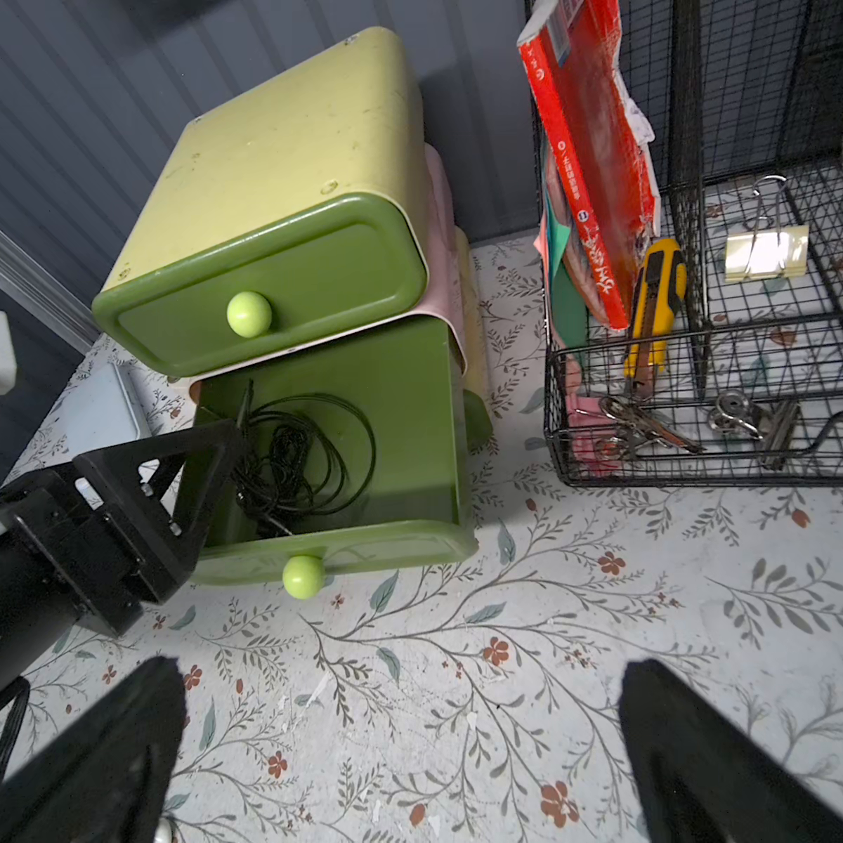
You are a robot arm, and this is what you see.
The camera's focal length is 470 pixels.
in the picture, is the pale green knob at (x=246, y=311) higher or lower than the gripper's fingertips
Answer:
The pale green knob at (x=246, y=311) is higher in the picture.
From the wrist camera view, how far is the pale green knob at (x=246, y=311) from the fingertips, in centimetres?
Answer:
Distance is 21.4 centimetres.
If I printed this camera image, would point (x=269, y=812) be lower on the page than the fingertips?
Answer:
Yes.
